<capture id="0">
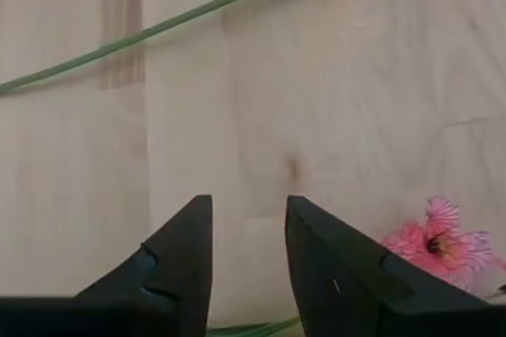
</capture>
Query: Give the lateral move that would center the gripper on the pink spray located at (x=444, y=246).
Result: right: 7.2 cm
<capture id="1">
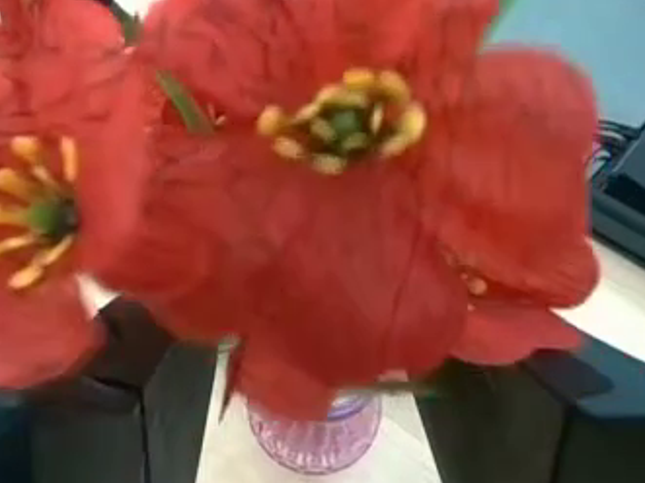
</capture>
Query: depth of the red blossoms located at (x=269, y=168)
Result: approx. 6.7 cm
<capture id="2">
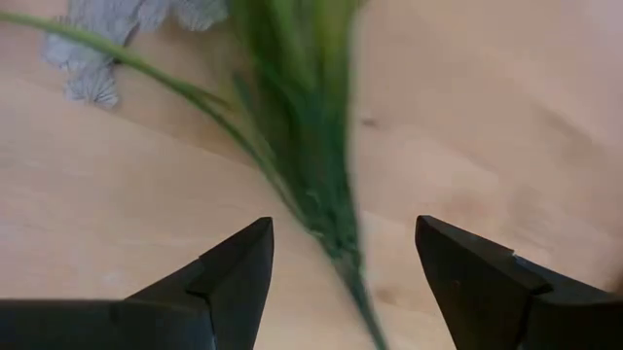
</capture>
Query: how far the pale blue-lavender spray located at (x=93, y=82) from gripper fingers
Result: approx. 10.5 cm
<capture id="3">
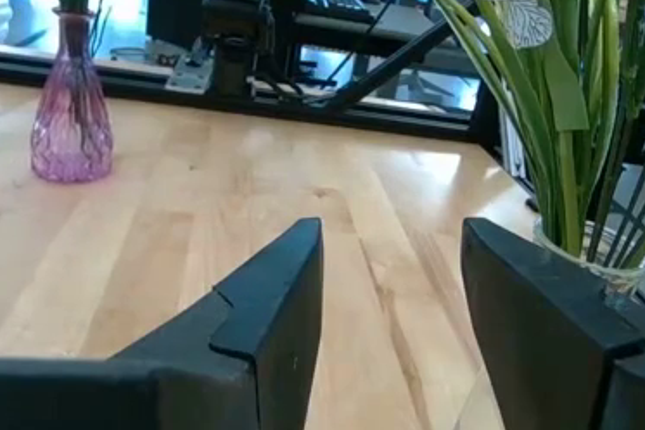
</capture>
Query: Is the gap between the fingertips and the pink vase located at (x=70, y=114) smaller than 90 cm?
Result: yes
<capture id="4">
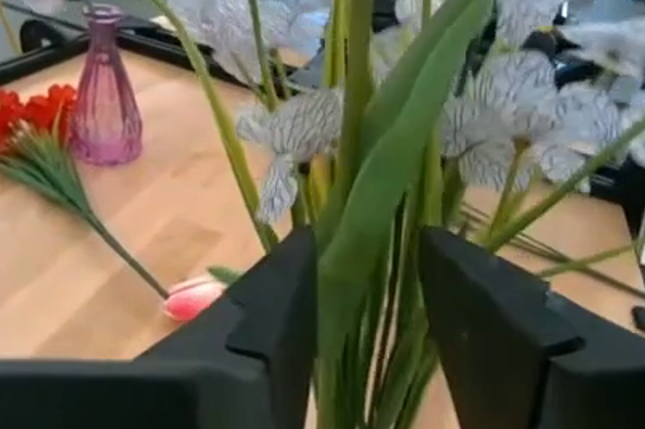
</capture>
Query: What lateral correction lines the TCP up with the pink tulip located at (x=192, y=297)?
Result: left: 9.6 cm
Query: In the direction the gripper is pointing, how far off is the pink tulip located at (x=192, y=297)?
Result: approx. 20.8 cm
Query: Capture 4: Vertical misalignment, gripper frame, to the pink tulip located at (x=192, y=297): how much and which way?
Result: down: 15.1 cm
